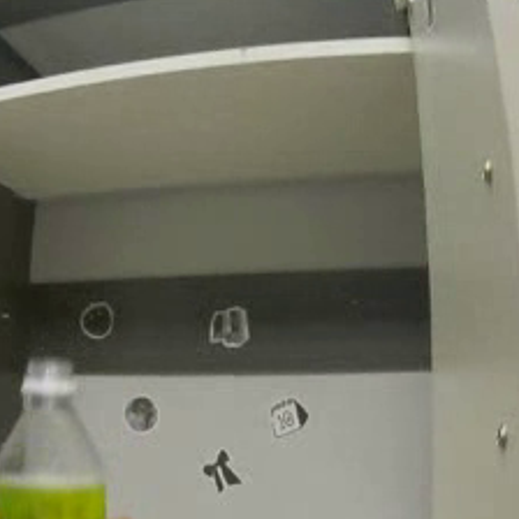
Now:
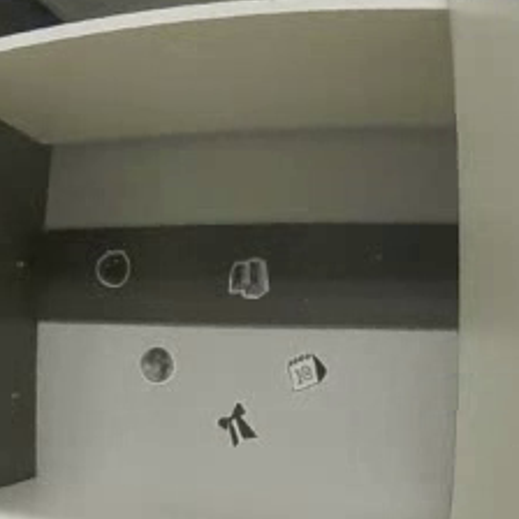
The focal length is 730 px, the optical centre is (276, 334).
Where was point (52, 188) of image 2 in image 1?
[35, 243]
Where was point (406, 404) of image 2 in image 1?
[386, 444]
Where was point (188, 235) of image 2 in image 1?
[170, 283]
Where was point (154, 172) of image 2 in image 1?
[135, 223]
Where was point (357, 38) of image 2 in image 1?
[326, 83]
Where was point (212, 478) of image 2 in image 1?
out of view
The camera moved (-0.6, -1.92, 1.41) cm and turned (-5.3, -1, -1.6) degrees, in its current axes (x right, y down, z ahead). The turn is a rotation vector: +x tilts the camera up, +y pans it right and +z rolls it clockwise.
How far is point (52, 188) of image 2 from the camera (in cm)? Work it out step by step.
Match in image 1: (35, 243)
Lens distortion: too large to triangulate
Depth by eye ≈ 83.5 cm
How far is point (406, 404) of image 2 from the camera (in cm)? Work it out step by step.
Match in image 1: (386, 444)
Lens distortion: too large to triangulate
Depth by eye ≈ 69.1 cm
